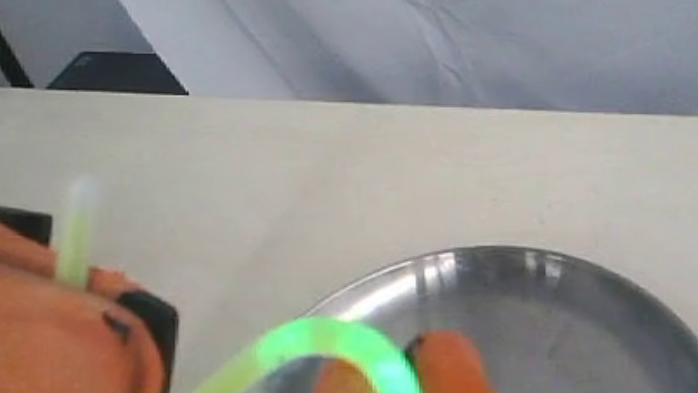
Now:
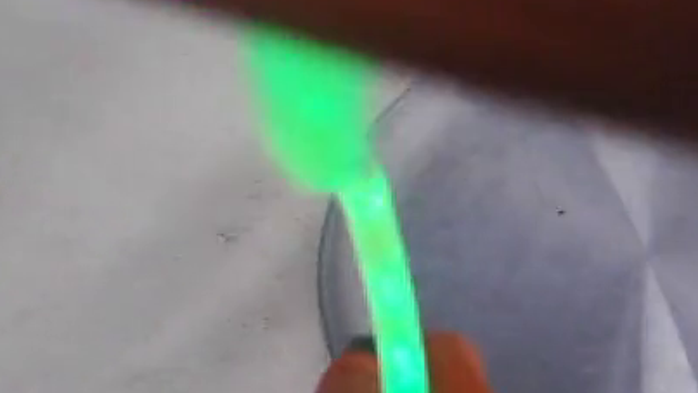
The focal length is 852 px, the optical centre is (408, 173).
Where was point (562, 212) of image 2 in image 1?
out of view
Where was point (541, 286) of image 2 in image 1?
out of view
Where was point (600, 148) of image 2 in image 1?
hidden
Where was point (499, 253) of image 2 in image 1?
out of view
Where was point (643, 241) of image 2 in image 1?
out of view
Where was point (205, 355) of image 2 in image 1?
out of view
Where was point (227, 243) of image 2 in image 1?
out of view
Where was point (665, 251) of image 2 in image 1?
out of view
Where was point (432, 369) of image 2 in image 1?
on the gripper
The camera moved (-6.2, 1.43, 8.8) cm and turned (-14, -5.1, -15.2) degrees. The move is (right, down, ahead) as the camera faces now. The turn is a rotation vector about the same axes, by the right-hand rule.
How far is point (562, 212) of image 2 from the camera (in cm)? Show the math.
Match in image 1: out of view, so can't triangulate
Depth by eye: about 37.0 cm
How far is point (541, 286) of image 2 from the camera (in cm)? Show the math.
Match in image 1: out of view, so can't triangulate
Depth by eye: about 34.7 cm
